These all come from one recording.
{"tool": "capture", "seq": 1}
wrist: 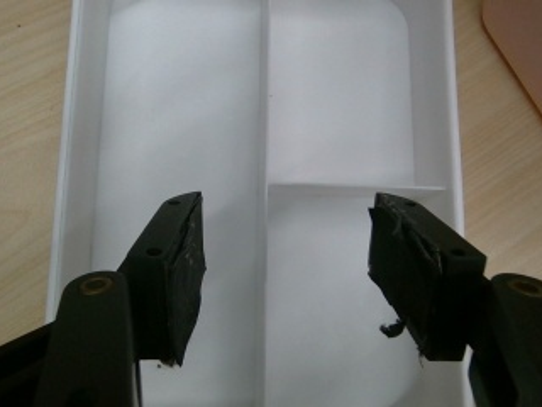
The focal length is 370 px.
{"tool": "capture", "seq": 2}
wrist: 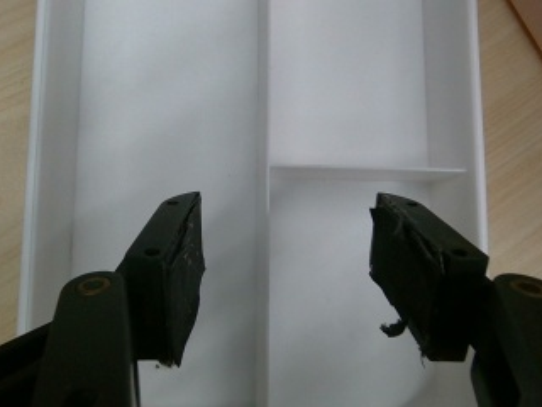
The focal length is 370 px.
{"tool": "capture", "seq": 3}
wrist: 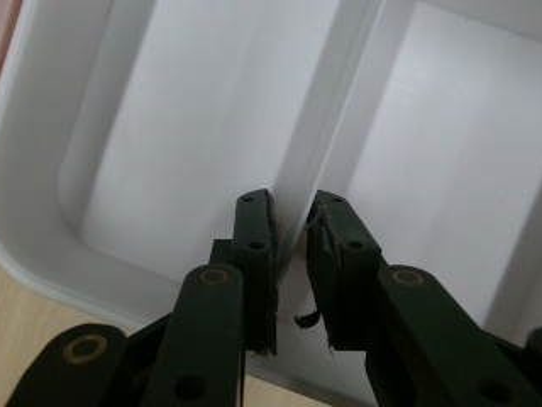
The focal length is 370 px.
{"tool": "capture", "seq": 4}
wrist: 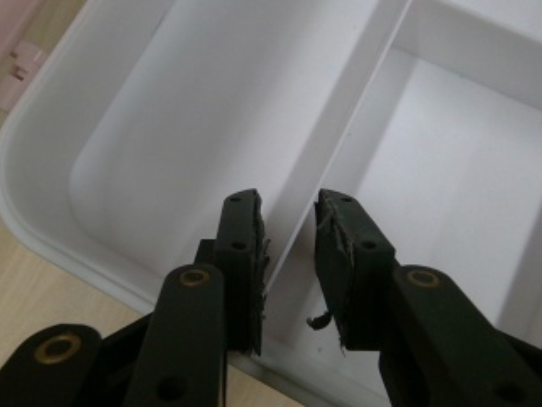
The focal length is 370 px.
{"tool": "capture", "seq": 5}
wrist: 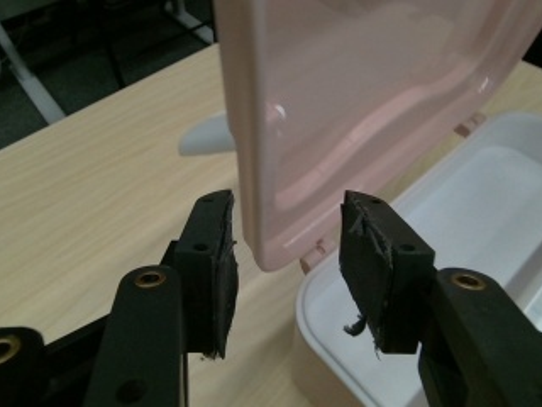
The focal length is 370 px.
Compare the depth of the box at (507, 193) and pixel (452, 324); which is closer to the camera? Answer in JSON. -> {"answer": "pixel (452, 324)"}
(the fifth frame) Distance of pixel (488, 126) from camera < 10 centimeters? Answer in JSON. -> {"answer": false}
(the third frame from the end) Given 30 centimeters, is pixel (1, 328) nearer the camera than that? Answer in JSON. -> {"answer": true}
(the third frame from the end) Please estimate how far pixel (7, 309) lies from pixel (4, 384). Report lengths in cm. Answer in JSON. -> {"answer_cm": 5}
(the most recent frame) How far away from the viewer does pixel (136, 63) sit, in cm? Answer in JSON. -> {"answer_cm": 161}
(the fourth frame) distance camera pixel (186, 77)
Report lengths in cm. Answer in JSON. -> {"answer_cm": 18}
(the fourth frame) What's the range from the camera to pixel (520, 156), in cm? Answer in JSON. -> {"answer_cm": 18}
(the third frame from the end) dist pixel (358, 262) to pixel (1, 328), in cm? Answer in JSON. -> {"answer_cm": 25}
